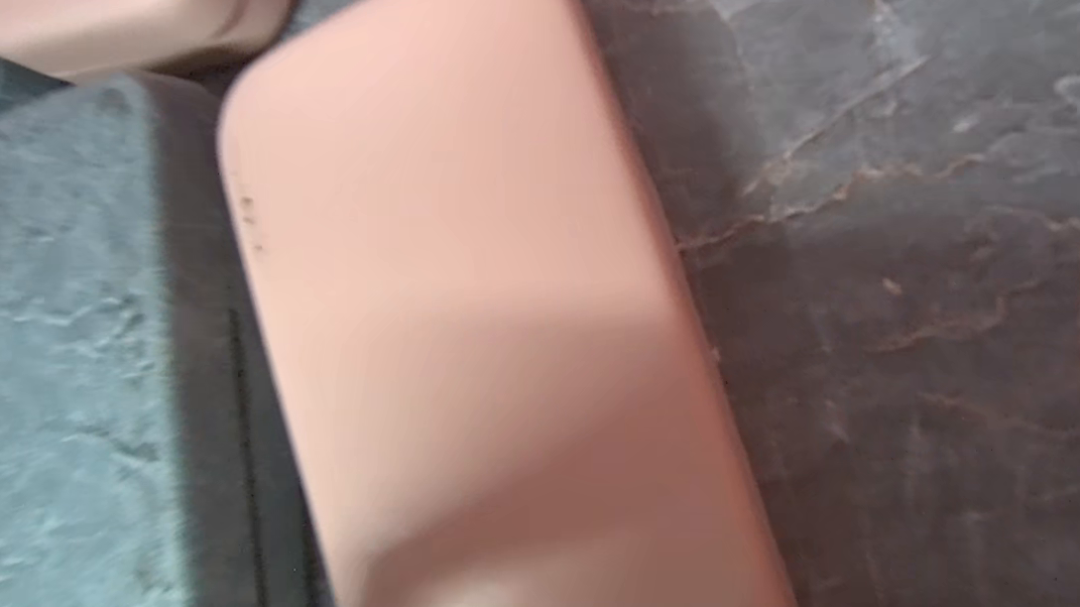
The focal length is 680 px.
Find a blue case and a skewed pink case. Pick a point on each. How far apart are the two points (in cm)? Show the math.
Blue case: at (76, 412), depth ≈ 12.4 cm
Skewed pink case: at (485, 319), depth ≈ 10.9 cm
Difference in the image plane ≈ 7.9 cm
Depth difference = 12.4 − 10.9 = 1.5 cm
Straight-line distance = √(difference in the image plane² + depth difference²) = √(7.9² + 1.5²) = 8.0 cm
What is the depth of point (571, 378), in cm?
10.4
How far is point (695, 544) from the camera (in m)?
0.098
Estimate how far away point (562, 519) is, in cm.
10.3
